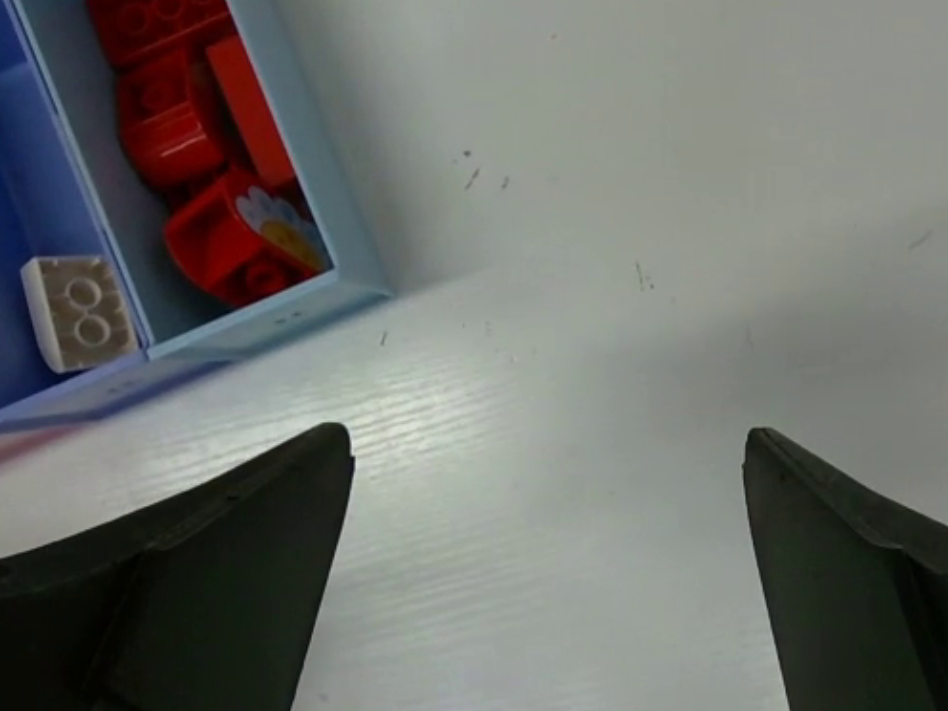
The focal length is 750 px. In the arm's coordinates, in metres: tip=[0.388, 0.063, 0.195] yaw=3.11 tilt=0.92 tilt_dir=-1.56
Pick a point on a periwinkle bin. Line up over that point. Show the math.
Periwinkle bin: pixel (41, 180)
Going straight down, the gripper lands at: (588, 413)
Offset right in the image ≈ -0.247 m
Offset up in the image ≈ 0.104 m
Image right, in the arm's axes = (cos(yaw), sin(yaw)) = (cos(3.11), sin(3.11)) = (-1.000, 0.032)
Image up, in the arm's axes = (-sin(yaw), cos(yaw)) = (-0.032, -1.000)
Move = offset right × image right + offset up × image up = -0.247 × (-1.000, 0.032) + 0.104 × (-0.032, -1.000) = (0.244, -0.112) m
Goal = tip + move = (0.388, 0.063) + (0.244, -0.112) = (0.632, -0.049) m
Length of the move = √(0.244² + (-0.112)²) = 0.268 m
Lined up before moving (within 0.02 m)? 0.268 ≥ 0.02, so no
